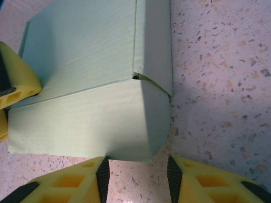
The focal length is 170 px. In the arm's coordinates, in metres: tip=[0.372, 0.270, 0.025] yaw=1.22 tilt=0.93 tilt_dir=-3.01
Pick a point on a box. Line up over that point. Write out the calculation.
Box: pixel (93, 80)
Spot straight below the gripper: (138, 164)
Error right in the image ~ -0.016 m
Error up in the image ~ 0.047 m
Image right, in the arm's axes = (cos(yaw), sin(yaw)) = (cos(1.22), sin(1.22)) = (0.344, 0.939)
Image up, in the arm's axes = (-sin(yaw), cos(yaw)) = (-0.939, 0.344)
Move = error right * image right + error up * image up = -0.016 * (0.344, 0.939) + 0.047 * (-0.939, 0.344) = (-0.050, 0.001) m
Target = tip + move = (0.372, 0.270) + (-0.050, 0.001) = (0.322, 0.271) m
Length of the move = sqrt((-0.050)**2 + 0.001**2) = 0.050 m
Lined up before the move (within 0.02 m)? 0.050 >= 0.02, so no
